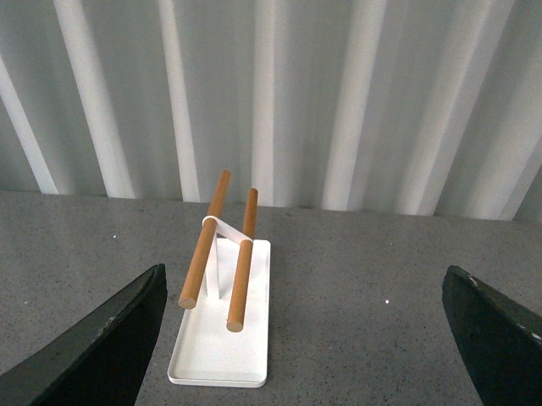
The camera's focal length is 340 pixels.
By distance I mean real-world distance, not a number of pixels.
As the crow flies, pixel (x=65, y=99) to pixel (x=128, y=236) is 27.9 centimeters.
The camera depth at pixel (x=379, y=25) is 49.1 centimeters.
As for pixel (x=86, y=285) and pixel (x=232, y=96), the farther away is pixel (x=232, y=96).
